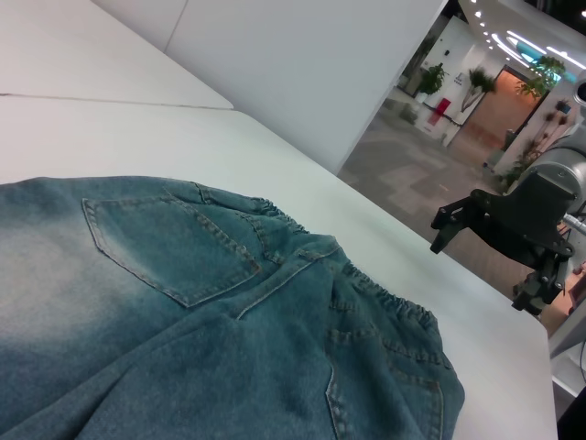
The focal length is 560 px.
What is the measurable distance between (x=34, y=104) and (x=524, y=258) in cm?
50.2

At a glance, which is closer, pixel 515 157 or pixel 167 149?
pixel 167 149

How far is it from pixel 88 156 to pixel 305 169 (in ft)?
1.292

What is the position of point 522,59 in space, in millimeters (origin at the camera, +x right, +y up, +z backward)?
(2153, 1502, -5151)

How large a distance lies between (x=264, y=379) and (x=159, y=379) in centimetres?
8.7

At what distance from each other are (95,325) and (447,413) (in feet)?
0.843

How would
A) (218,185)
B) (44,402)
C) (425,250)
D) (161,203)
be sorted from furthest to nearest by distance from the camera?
(425,250), (218,185), (161,203), (44,402)

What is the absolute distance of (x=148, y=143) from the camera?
60.9 centimetres

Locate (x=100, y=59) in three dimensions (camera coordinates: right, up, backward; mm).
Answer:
(-257, 226, -775)

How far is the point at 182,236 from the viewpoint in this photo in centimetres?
46.6

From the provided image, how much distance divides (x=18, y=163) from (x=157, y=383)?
245 millimetres

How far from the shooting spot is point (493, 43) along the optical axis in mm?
5198

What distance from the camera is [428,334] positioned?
489mm

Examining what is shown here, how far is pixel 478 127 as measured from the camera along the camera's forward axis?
17.825ft

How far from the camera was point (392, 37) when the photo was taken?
862mm

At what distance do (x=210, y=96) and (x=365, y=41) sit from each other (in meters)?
0.262

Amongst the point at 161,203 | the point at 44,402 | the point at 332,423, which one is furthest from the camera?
the point at 161,203

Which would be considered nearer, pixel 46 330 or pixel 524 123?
pixel 46 330

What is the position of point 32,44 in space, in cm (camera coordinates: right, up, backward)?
(-30.6, 21.6, -67.9)

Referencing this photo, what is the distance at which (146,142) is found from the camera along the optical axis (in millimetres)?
610

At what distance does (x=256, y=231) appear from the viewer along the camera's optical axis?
538mm

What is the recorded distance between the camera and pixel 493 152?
17.895 ft

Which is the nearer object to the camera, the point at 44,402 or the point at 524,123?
the point at 44,402
